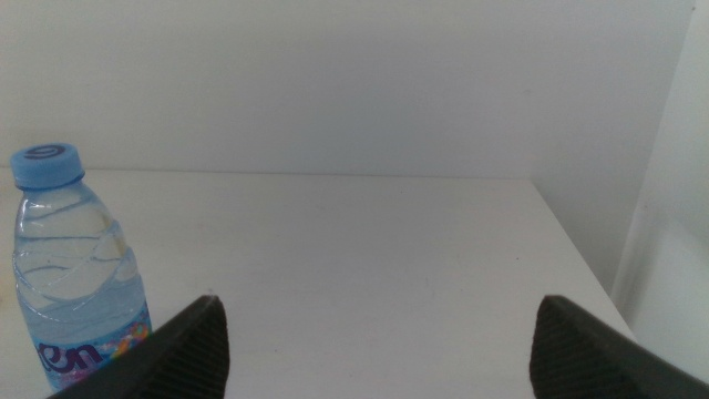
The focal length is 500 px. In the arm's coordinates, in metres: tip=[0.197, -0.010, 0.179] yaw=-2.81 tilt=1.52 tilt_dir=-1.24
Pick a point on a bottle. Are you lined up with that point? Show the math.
Bottle: at (80, 283)
Going straight down, the gripper lands: below the picture
Gap right in the picture ≈ -0.155 m
Gap up in the picture ≈ 0.135 m
Picture right, in the arm's axes = (cos(yaw), sin(yaw)) = (cos(-2.81), sin(-2.81)) = (-0.946, -0.326)
Picture up, in the arm's axes = (-sin(yaw), cos(yaw)) = (0.326, -0.946)
Move = gap right * picture right + gap up * picture up = -0.155 * (-0.946, -0.326) + 0.135 * (0.326, -0.946) = (0.191, -0.077) m
New position = tip + move = (0.197, -0.010) + (0.191, -0.077) = (0.388, -0.087) m
Length of the move = sqrt(0.191^2 + (-0.077)^2) = 0.206 m
Lined up (within 0.02 m)? 0.206 >= 0.02, so no
